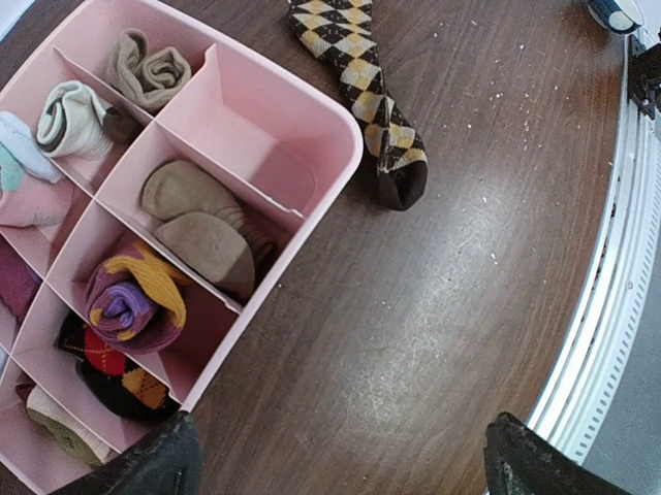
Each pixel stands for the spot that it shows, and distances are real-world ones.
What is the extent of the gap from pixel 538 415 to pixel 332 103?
13.23 inches

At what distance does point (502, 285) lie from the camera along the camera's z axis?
289mm

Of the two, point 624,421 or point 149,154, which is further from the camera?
point 624,421

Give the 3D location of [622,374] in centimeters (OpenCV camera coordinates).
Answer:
(34.8, 14.4, 31.5)

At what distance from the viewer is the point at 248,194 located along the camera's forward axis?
20.4 centimetres

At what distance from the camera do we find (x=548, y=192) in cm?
31.1

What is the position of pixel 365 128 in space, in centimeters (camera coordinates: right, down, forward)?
(2.0, -10.5, 26.8)

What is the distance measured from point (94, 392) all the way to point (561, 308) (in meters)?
0.410

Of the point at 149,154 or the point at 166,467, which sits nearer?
the point at 166,467

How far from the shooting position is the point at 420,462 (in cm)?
26.1

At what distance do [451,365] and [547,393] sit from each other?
0.416 feet

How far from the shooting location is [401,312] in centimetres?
26.9

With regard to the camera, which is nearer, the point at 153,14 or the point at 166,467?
the point at 166,467

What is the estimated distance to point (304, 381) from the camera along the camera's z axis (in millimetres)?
250

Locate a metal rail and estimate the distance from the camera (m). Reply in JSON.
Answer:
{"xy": [609, 269], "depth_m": 0.323}

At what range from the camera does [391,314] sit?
26.7 cm

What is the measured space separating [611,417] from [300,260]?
0.417 m

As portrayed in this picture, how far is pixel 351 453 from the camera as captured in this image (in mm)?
251
